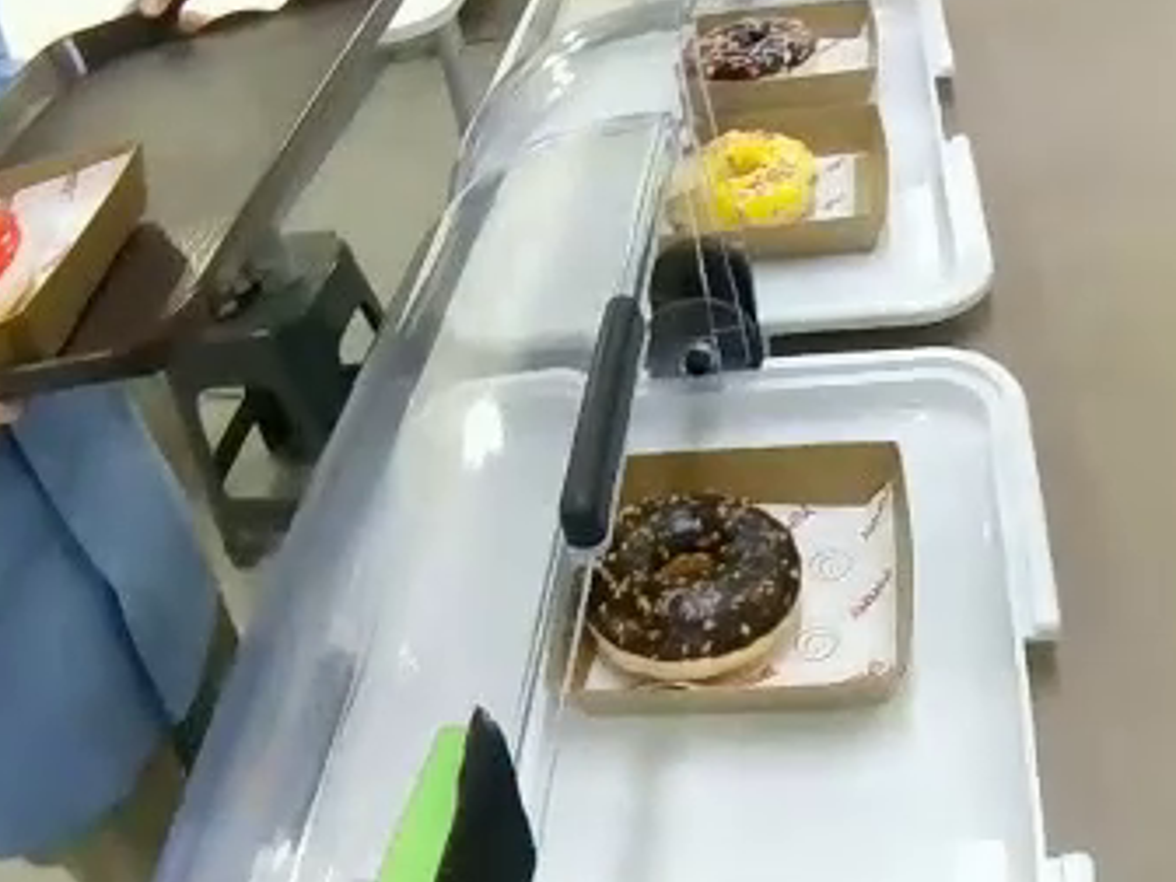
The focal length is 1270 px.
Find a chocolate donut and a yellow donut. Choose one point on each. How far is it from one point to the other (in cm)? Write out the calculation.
Chocolate donut: at (694, 593), depth ≈ 50.7 cm
Yellow donut: at (750, 173), depth ≈ 76.3 cm
Difference across the image ≈ 20.6 cm
Depth difference = 76.3 − 50.7 = 25.6 cm
Straight-line distance = √(difference across the image² + depth difference²) = √(20.6² + 25.6²) = 32.9 cm
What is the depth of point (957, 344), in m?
0.660
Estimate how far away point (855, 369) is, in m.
0.614
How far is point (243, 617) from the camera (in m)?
1.786
